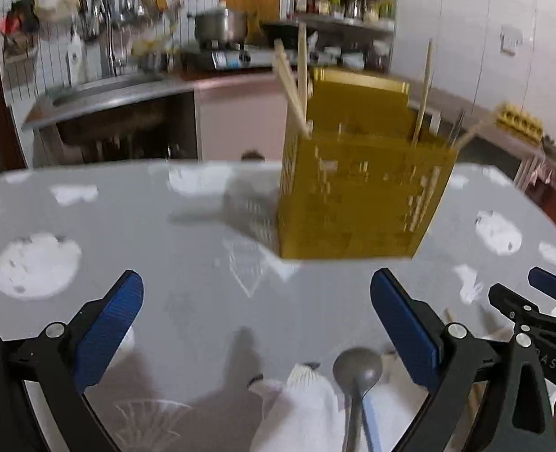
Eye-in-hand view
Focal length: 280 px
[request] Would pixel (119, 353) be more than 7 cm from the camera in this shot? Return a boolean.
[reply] True
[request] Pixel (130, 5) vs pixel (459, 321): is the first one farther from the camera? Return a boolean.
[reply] True
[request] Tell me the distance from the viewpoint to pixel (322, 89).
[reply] That's 23.3 cm.
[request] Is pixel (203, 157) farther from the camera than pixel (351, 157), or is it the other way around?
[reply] It would be pixel (203, 157).
